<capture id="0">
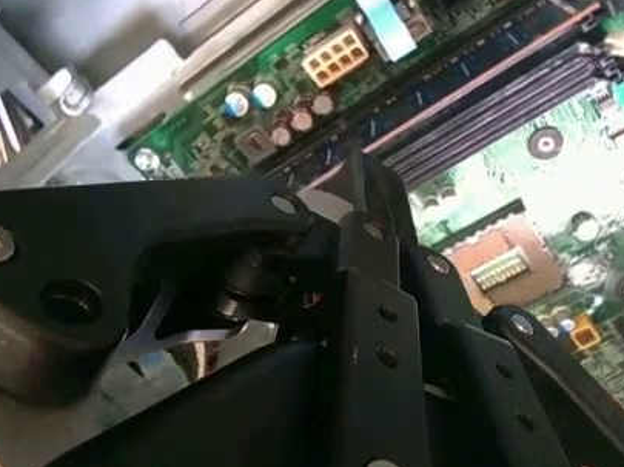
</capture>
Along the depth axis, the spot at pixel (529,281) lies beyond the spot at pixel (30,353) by 16.7 centimeters.
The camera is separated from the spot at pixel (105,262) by 7.9 centimeters.
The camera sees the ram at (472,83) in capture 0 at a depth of 15.8 centimeters.
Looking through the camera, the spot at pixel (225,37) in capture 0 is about 20.2 centimeters away.
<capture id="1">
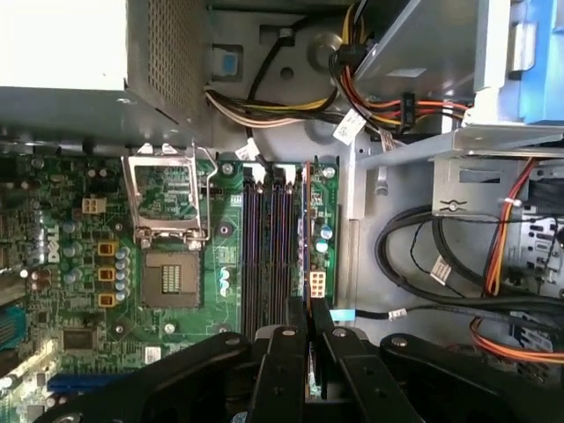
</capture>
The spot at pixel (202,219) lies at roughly 24.5 centimeters from the camera.
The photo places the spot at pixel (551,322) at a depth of 23.0 centimeters.
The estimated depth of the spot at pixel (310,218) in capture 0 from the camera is 12.2 centimeters.
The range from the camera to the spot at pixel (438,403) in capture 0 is 8.8 centimeters.
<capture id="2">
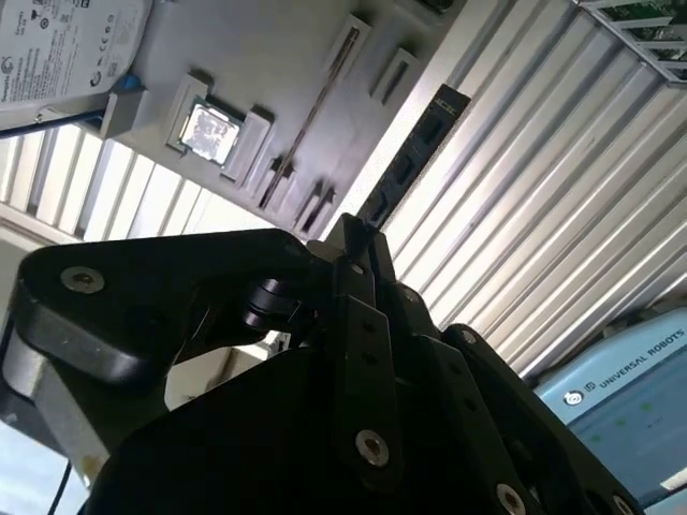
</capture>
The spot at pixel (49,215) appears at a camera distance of 34.9 centimeters.
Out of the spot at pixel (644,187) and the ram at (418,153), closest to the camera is the ram at (418,153).
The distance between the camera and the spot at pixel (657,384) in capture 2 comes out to 37.0 centimeters.
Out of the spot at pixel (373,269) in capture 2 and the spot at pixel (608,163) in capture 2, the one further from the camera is the spot at pixel (608,163) in capture 2.
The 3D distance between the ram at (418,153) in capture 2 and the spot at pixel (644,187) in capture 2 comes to 27.8 centimeters.
